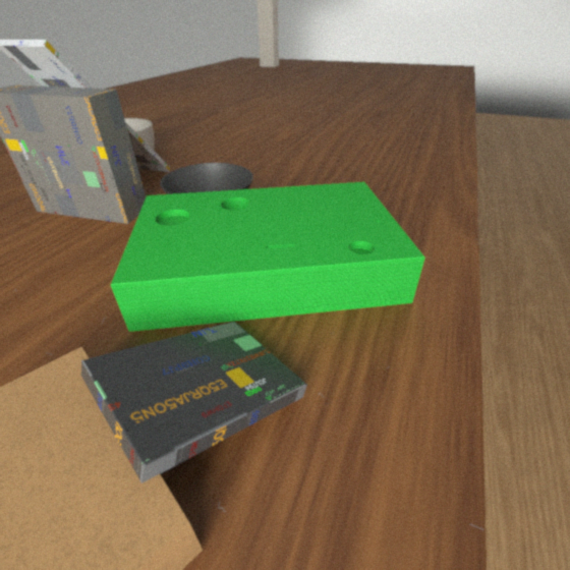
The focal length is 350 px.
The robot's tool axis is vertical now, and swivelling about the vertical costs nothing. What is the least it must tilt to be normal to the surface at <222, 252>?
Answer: 0°.
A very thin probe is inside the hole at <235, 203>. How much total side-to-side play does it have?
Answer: 3 cm.
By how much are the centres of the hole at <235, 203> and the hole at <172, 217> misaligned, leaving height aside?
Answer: 6 cm.
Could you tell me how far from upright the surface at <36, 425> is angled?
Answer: 90°.
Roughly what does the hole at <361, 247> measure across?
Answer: 2 cm.
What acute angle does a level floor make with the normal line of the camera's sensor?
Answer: 38°.
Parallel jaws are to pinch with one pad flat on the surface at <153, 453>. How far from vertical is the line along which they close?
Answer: 21°.
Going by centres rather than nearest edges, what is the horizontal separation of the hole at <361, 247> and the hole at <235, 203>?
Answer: 13 cm.
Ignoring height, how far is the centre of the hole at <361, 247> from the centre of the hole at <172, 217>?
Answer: 16 cm.
